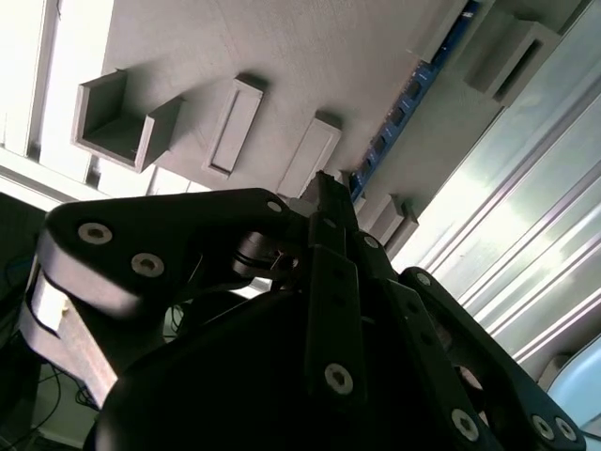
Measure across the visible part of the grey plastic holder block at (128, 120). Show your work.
True span ≈ 5.0 cm
Opposite edges: (77, 100), (171, 137)
Apparent span = sqrt((171 - 77)^2 + (137 - 100)^2) = 101 px
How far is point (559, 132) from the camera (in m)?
0.212
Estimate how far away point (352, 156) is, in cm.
22.0
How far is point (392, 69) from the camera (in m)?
0.194
